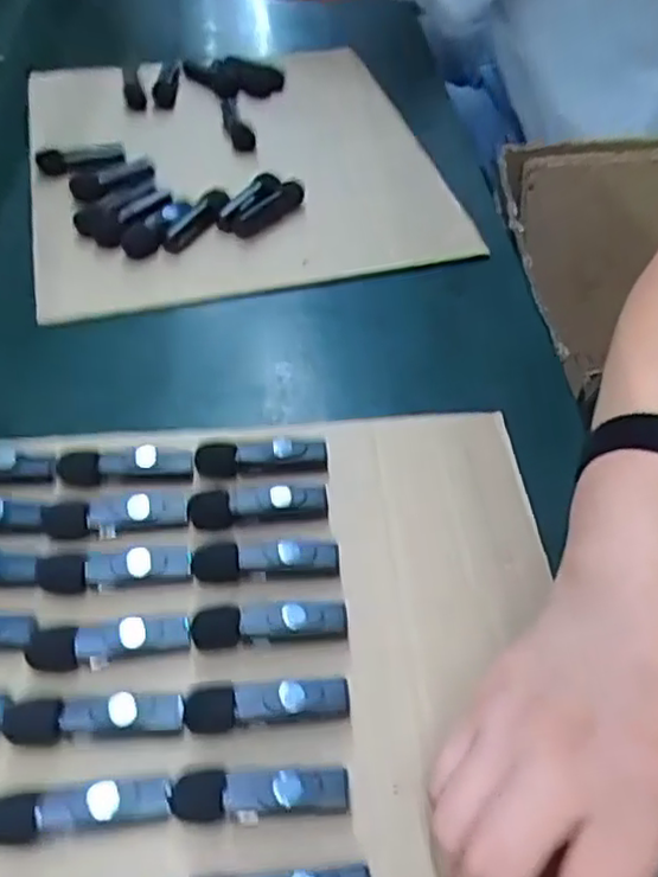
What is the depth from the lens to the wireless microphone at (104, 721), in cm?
29.7
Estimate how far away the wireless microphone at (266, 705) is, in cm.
30.6
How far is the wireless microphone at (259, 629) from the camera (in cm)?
32.8
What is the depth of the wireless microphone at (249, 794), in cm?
28.4
